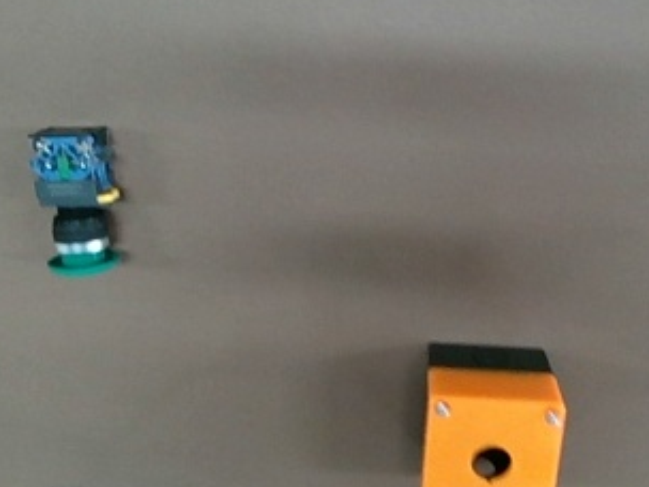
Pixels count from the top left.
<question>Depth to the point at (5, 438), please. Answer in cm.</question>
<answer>54.2</answer>
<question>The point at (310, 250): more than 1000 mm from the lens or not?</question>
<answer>No.</answer>
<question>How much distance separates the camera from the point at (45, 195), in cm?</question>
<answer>44.7</answer>
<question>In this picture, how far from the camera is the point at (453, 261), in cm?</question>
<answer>47.0</answer>
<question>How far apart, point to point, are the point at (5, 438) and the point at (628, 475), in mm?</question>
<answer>395</answer>
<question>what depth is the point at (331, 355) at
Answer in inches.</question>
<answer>19.6</answer>
